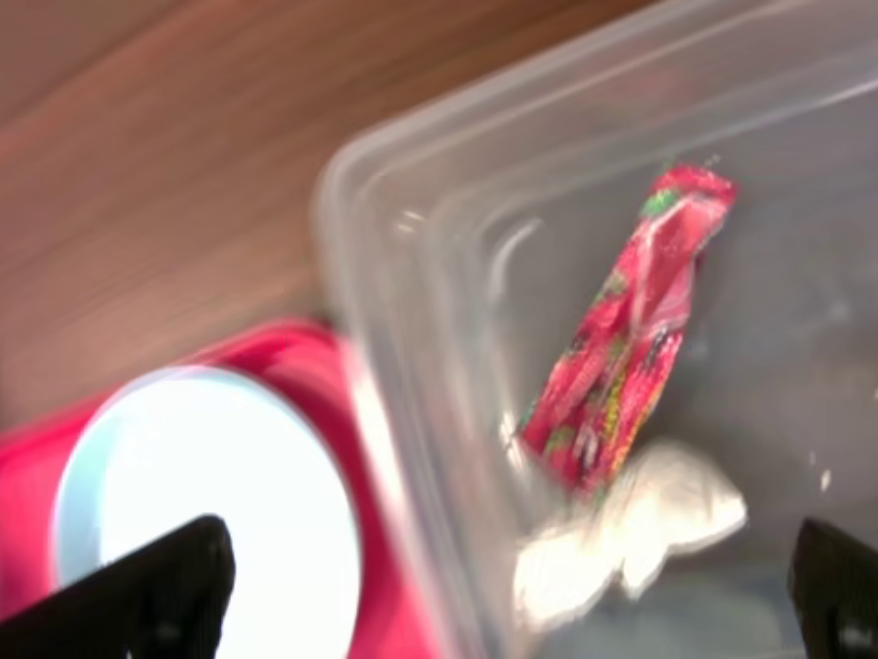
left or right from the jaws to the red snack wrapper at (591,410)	right
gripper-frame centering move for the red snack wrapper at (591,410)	3.2 cm right, 5.7 cm down
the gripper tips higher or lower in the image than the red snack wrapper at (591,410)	lower
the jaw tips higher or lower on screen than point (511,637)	higher
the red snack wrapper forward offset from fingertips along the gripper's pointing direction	12.9 cm
